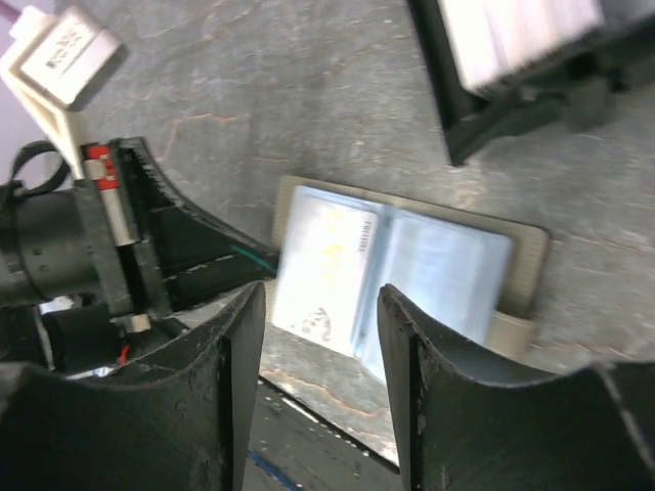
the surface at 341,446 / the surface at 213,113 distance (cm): 26.7
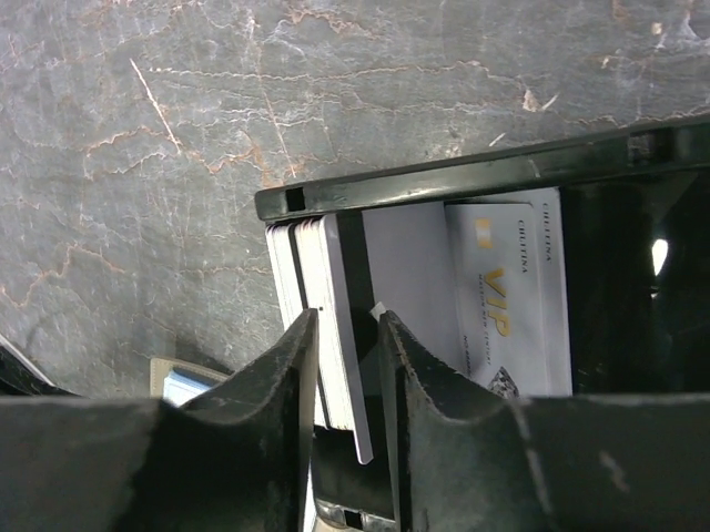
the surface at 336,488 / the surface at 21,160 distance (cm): 38.9
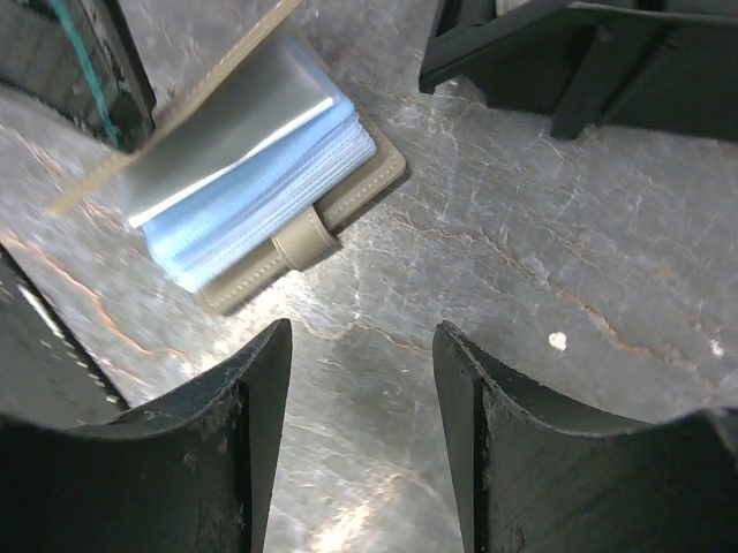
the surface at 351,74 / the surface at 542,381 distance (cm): 15.0
